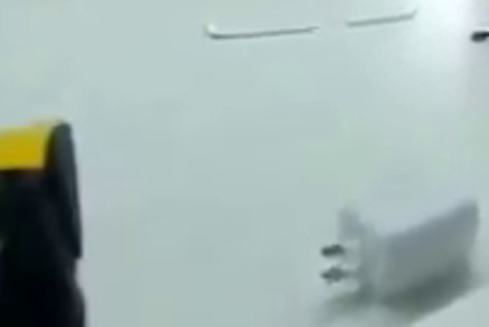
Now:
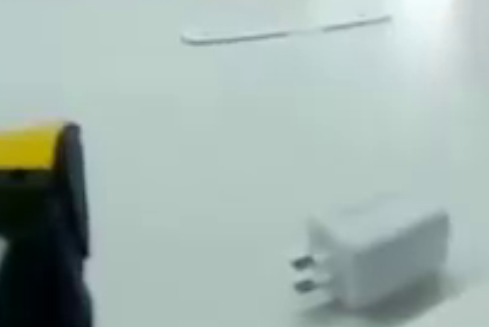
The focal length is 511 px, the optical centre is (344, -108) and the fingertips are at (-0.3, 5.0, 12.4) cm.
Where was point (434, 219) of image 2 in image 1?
[463, 208]
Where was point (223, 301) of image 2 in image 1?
[249, 290]
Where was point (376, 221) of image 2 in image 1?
[405, 210]
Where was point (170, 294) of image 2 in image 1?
[195, 282]
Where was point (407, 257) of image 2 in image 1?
[436, 246]
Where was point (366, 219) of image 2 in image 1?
[395, 207]
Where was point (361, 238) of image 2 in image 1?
[392, 226]
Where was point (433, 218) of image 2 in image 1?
[462, 208]
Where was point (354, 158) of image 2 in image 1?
[379, 150]
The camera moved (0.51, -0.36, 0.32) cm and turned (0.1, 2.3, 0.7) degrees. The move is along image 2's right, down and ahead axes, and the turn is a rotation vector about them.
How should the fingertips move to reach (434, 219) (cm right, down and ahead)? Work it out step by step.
In image 1: (463, 208)
Lens distortion: too large to triangulate
Estimated depth ≈ 16.4 cm
Right of the camera ≈ 3.4 cm
Down from the camera ≈ 12.5 cm
From the fingertips = (right, down, depth) - fingertips = (3.4, 12.5, 16.4) - (-0.3, 5.0, 12.4) = (3.7, 7.5, 4.0) cm
Would the fingertips close on that exact spot? no
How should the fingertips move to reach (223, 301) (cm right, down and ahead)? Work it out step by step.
In image 1: (249, 290)
Lens distortion: too large to triangulate
Estimated depth ≈ 14.8 cm
Right of the camera ≈ -4.7 cm
Down from the camera ≈ 16.0 cm
From the fingertips = (right, down, depth) - fingertips = (-4.7, 16.0, 14.8) - (-0.3, 5.0, 12.4) = (-4.4, 11.0, 2.4) cm
Would the fingertips close on that exact spot? no
